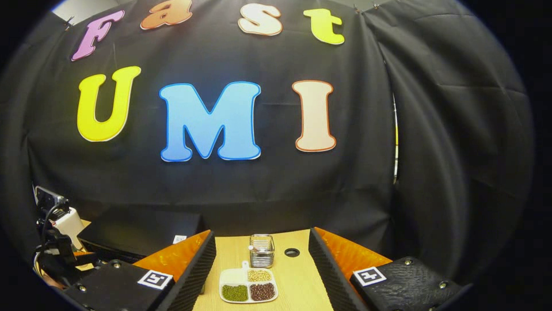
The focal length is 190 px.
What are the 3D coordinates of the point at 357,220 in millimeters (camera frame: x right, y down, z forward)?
(364, 321, 711)

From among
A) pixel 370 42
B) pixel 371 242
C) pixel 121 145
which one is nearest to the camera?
pixel 121 145

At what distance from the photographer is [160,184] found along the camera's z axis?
1.776ft

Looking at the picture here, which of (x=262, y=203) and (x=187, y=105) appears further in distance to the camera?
(x=262, y=203)

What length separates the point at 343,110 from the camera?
24.92 inches

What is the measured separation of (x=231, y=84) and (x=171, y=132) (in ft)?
0.86

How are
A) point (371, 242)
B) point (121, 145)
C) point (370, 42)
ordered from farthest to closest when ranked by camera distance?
point (371, 242) > point (370, 42) > point (121, 145)

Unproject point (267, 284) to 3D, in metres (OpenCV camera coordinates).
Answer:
(-0.011, 0.410, 0.397)

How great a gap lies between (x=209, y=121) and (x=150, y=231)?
40.5 centimetres

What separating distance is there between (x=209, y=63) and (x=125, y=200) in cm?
64.2

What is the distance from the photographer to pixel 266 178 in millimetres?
621

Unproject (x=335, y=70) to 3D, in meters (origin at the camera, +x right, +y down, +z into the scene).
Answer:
(0.235, -0.362, 0.604)

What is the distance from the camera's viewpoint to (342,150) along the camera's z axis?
0.66m

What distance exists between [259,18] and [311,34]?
8.47 inches

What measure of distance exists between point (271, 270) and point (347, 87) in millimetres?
769

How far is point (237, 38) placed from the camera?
507 mm

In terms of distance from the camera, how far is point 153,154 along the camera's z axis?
0.51 meters

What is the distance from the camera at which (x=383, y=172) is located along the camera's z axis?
69.2 cm

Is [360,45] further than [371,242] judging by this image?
No

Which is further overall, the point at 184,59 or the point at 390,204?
the point at 390,204

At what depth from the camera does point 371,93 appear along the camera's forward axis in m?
0.64

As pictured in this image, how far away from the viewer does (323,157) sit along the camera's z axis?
2.131 feet

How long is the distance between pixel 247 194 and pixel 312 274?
1.250 ft
